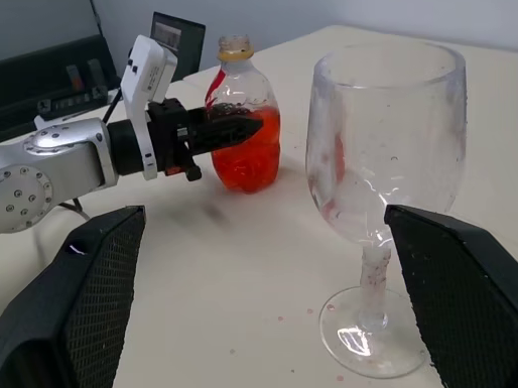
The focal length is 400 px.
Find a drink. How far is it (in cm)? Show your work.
Pixel: (247, 154)
Endpoints: (233, 36), (252, 192)
Apparent span = sqrt((252 - 233)^2 + (192 - 36)^2) = 157 px
True span: about 14.6 cm
Distance = focal length * true span / apparent span = 400 * 14.6 / 157 = 37.2 cm
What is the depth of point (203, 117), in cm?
35.6
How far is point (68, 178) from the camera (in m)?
0.319
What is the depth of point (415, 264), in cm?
9.0
